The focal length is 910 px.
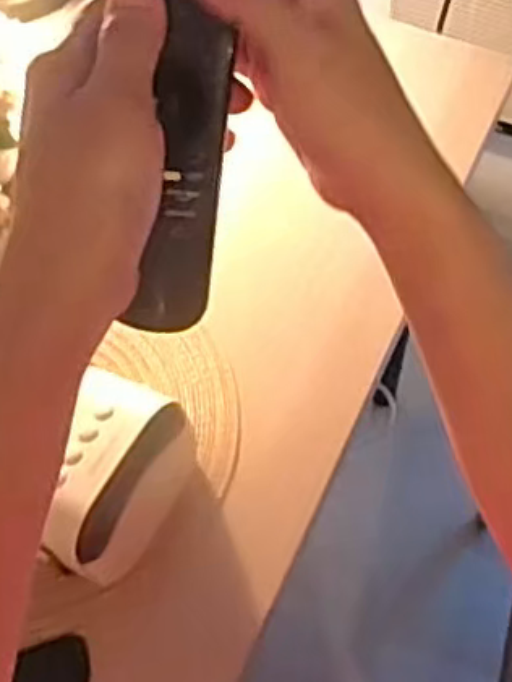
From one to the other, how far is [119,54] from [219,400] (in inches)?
16.10

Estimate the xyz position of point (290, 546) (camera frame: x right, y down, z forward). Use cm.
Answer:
(2.6, 13.6, 63.4)

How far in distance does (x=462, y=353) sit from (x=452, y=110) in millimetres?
577

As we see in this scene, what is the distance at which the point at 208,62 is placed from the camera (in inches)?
12.88

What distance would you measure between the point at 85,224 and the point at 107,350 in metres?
0.42

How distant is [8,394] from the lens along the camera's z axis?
0.982 feet

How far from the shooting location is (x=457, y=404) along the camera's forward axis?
37.1 centimetres

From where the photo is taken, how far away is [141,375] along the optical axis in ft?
2.31

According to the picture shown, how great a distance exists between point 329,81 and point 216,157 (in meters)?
0.05

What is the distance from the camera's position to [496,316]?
13.42 inches

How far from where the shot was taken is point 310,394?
0.67 m

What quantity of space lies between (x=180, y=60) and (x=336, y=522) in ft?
3.18

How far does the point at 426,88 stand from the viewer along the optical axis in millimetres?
881

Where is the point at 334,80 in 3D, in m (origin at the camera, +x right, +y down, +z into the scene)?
(0.027, -0.090, 0.305)

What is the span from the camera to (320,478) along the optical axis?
2.134ft

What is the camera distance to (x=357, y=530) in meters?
1.20

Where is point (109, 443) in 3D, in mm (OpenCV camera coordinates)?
(-86, 59, 579)
